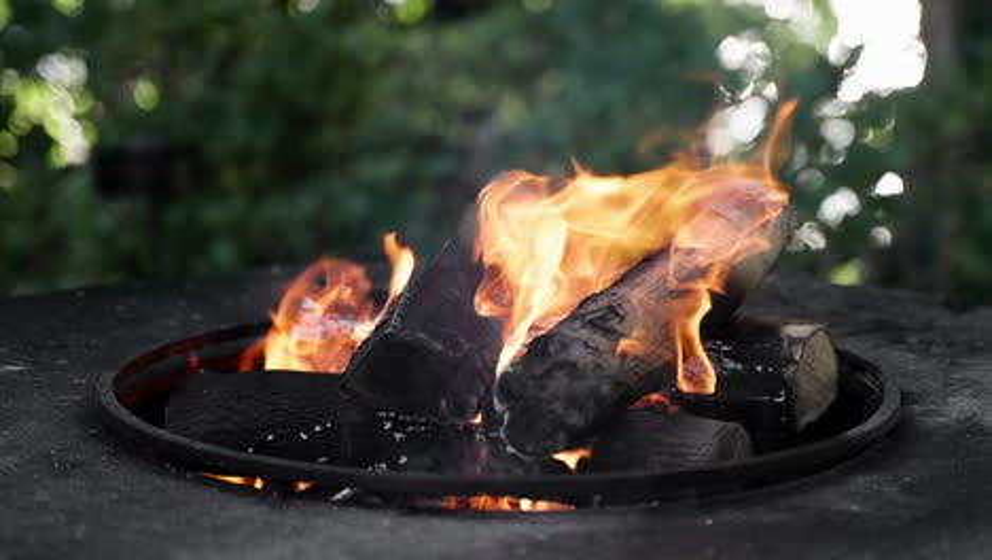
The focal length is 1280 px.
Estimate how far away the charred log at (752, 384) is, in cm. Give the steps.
Endpoints: (670, 392), (838, 391)
Actual size ≈ 32.0 cm
Size in pixels = √((838 - 670)² + (392 - 391)²) = 168 px
Depth = focal length × actual size / size in pixels = 1280 × 32.0 / 168 = 243.8 cm
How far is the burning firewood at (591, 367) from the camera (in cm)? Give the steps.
Endpoints: (488, 421), (672, 299)
Actual size ≈ 36.7 cm
Size in pixels = √((672 - 488)² + (421 - 299)²) = 221 px
Depth = focal length × actual size / size in pixels = 1280 × 36.7 / 221 = 212.6 cm
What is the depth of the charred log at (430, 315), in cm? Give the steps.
Endpoints: (475, 213), (344, 386)
Actual size ≈ 38.8 cm
Size in pixels = √((475 - 344)² + (386 - 213)²) = 217 px
Depth = focal length × actual size / size in pixels = 1280 × 38.8 / 217 = 228.9 cm
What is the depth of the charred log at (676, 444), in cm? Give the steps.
Endpoints: (593, 444), (751, 440)
Actual size ≈ 26.1 cm
Size in pixels = √((751 - 593)² + (444 - 440)²) = 158 px
Depth = focal length × actual size / size in pixels = 1280 × 26.1 / 158 = 211.4 cm
